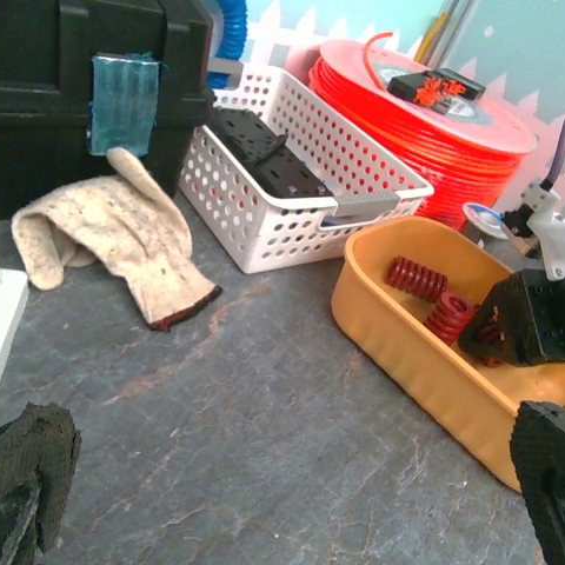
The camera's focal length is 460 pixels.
### Locate any tray and estimate the distance from the camera (centimetres).
(431, 365), 32 cm

